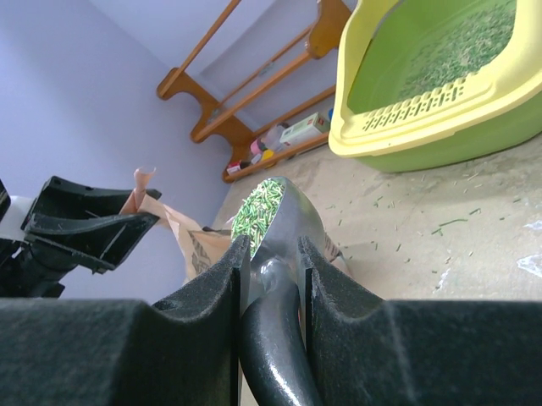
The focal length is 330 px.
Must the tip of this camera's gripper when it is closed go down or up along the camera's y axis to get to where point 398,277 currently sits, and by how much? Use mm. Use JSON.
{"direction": "down", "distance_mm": 64}

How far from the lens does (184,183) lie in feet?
3.003

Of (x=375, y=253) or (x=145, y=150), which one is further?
(x=145, y=150)

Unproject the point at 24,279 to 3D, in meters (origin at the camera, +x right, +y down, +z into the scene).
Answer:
(-0.298, 0.085, 0.388)

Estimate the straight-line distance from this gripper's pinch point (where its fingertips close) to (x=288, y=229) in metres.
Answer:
0.016

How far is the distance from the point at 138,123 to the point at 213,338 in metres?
0.904

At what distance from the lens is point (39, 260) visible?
37.3 centimetres

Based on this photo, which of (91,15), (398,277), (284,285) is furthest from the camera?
(91,15)

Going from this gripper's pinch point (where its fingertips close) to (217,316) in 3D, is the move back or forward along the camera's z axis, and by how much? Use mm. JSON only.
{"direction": "back", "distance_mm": 81}

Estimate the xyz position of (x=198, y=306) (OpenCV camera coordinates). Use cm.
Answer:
(-1.7, 2.2, 7.4)

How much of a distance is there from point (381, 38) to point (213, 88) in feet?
1.651

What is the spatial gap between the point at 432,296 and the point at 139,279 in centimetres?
69.8

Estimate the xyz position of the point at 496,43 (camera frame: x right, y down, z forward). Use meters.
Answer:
(0.296, -0.221, 0.442)

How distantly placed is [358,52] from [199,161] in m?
0.566

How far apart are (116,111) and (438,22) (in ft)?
2.422

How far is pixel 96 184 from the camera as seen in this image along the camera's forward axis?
786 mm

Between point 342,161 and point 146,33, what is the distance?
0.628 meters

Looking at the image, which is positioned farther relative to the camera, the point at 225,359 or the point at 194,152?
the point at 194,152

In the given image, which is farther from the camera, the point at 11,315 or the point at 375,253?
the point at 375,253

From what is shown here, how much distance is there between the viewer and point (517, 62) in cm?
28.0

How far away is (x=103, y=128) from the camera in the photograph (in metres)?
0.812

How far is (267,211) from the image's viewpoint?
0.559ft

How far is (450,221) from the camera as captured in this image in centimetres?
36.4

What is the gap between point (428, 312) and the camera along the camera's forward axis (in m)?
0.034

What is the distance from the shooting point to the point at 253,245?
0.515 feet

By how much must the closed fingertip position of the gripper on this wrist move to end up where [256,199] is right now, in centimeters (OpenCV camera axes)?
(-1.0, -2.0, 3.4)

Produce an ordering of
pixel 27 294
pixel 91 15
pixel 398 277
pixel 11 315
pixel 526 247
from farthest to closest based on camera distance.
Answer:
pixel 91 15
pixel 27 294
pixel 398 277
pixel 526 247
pixel 11 315
